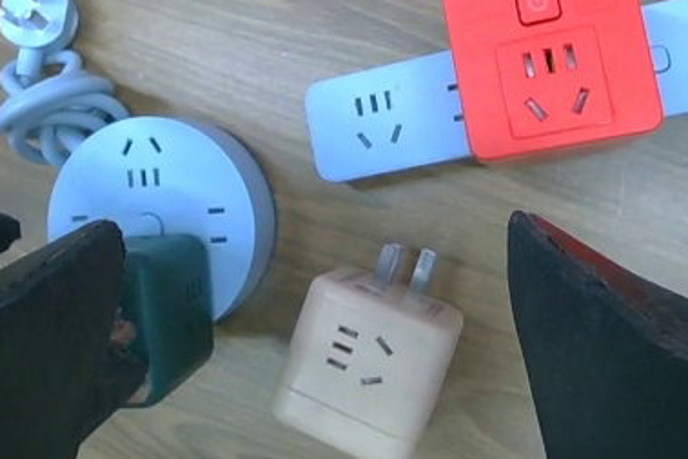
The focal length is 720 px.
Prompt: Tell me whether the dark green cube plug adapter at pixel (166, 307) sits left of the fingers.
A) No
B) Yes
Response: B

Prompt: Advance the TCP 7.2 centimetres along its approach direction: would it remain short of the dark green cube plug adapter at pixel (166, 307)?
A) No
B) Yes
Response: A

Prompt: Tell me how much farther the gripper must advance to line up with the round white socket hub.
A) 11 centimetres
B) 2 centimetres
C) 3 centimetres
D) 6 centimetres
Response: A

Prompt: For alignment with the beige cube adapter at pixel (373, 349), what lateral step should the arm take?
Response: Right: 2 centimetres.

Prompt: How far to the side of the end effector does the round white socket hub lie?
A) right: 7 centimetres
B) left: 7 centimetres
Response: B

